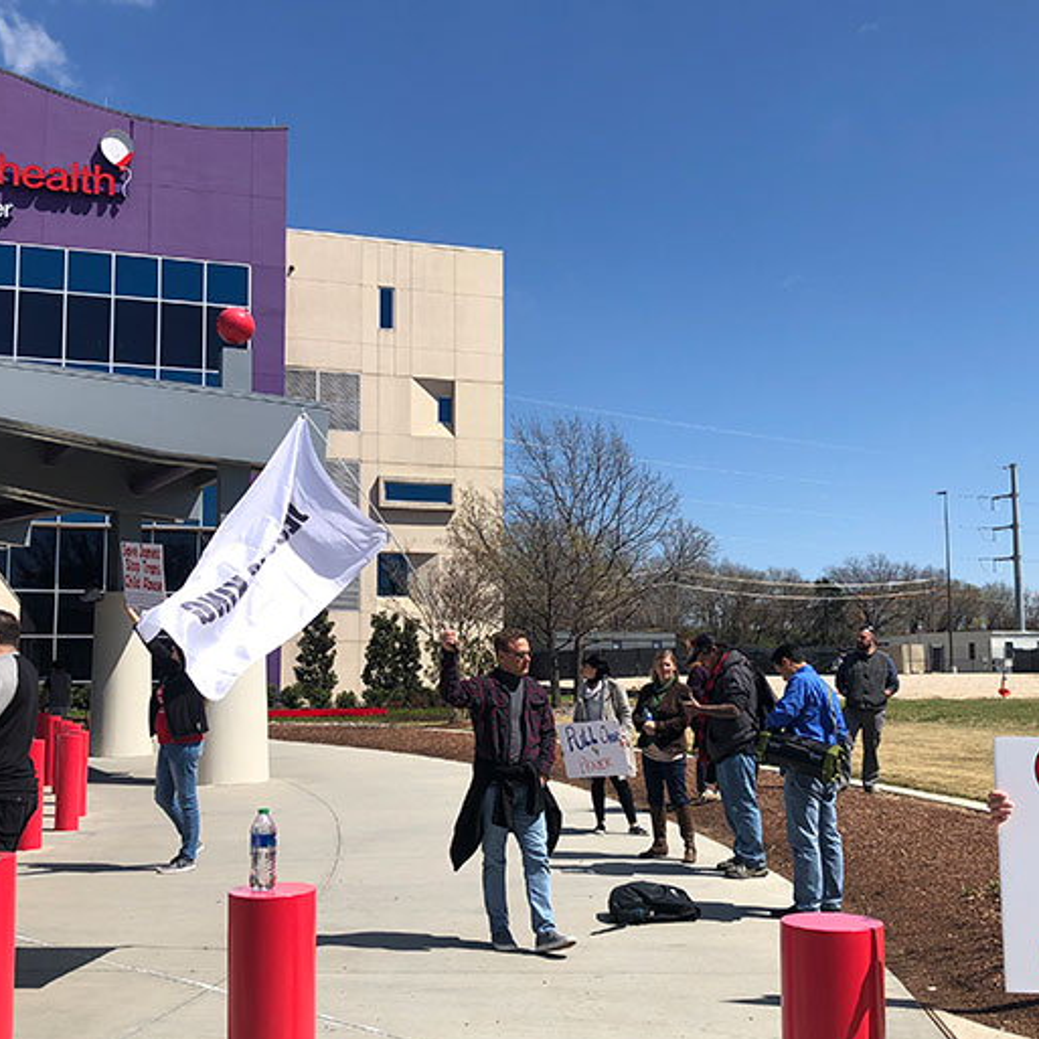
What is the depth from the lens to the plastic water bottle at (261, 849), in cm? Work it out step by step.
Opposite edges: (263, 807), (262, 891)
Actual span across the line of sight ≈ 36.0 cm
Span in pixels = √((263 - 262)² + (891 - 807)²) = 84 px
Focal length ≈ 1210 px
Depth = focal length · actual span / span in pixels = 1210 · 36.0 / 84 = 518.6 cm
